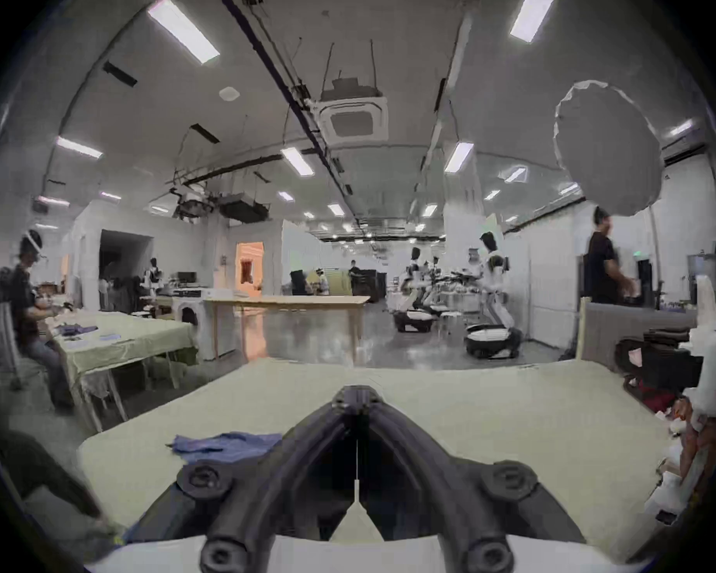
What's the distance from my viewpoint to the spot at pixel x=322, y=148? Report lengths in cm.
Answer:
418.5 centimetres
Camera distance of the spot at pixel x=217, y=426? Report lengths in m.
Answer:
0.517 metres
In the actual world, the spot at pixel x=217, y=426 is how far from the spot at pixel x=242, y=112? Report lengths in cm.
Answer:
604.7 centimetres
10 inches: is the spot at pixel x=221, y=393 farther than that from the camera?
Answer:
Yep
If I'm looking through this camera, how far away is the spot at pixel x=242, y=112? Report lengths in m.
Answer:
3.703 metres
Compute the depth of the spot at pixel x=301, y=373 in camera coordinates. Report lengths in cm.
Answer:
102.8 centimetres
